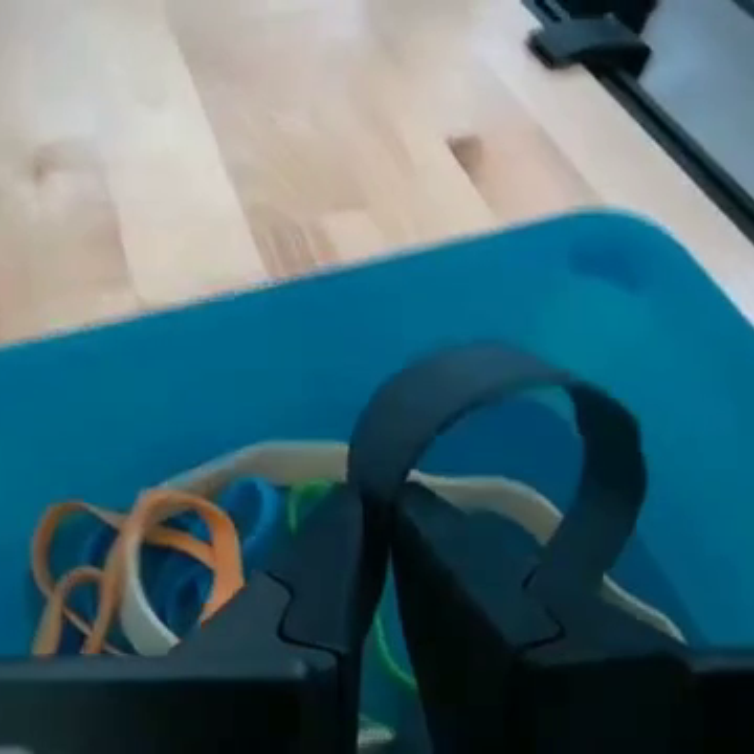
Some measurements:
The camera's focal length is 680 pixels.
[request] How much lateral travel brings the tool tip in line with the bin seen at <616, 294>?
a. 6.9 centimetres to the left b. 6.9 centimetres to the right
[reply] b
[request] vertical offset of the bin seen at <616, 294> from the tool axis in the end effector's frame in cm?
[reply] 1.8 centimetres up.
